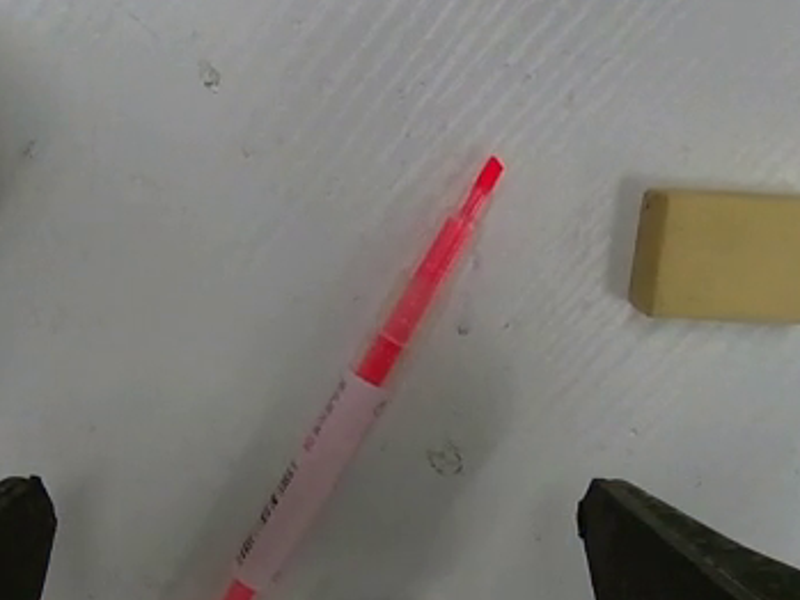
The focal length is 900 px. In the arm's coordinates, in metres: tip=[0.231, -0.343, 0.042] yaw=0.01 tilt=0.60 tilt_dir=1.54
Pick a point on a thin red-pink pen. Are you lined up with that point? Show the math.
Thin red-pink pen: pixel (301, 495)
Where the gripper would land if lowered straight down: (316, 449)
Error right in the picture ≈ -0.003 m
Error up in the picture ≈ -0.010 m
Picture right, in the arm's axes = (cos(yaw), sin(yaw)) = (cos(0.01), sin(0.01)) = (1.000, 0.010)
Picture up, in the arm's axes = (-sin(yaw), cos(yaw)) = (-0.010, 1.000)
Move = error right · picture right + error up · picture up = -0.003 · (1.000, 0.010) + (-0.010) · (-0.010, 1.000) = (-0.003, -0.010) m
New position = tip + move = (0.231, -0.343) + (-0.003, -0.010) = (0.228, -0.353) m
Distance to move = √((-0.003)² + (-0.010)²) = 0.010 m
Lined up (within 0.02 m)? 0.010 < 0.02, so yes
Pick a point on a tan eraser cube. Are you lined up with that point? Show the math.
Tan eraser cube: pixel (718, 255)
Where the gripper would land if lowered straight down: (316, 449)
Error right in the picture ≈ 0.071 m
Error up in the picture ≈ 0.037 m
Picture right, in the arm's axes = (cos(yaw), sin(yaw)) = (cos(0.01), sin(0.01)) = (1.000, 0.010)
Picture up, in the arm's axes = (-sin(yaw), cos(yaw)) = (-0.010, 1.000)
Move = error right · picture right + error up · picture up = 0.071 · (1.000, 0.010) + 0.037 · (-0.010, 1.000) = (0.071, 0.038) m
New position = tip + move = (0.231, -0.343) + (0.071, 0.038) = (0.302, -0.305) m
Distance to move = √(0.071² + 0.038²) = 0.081 m
Lined up (within 0.02 m)? 0.081 ≥ 0.02, so no
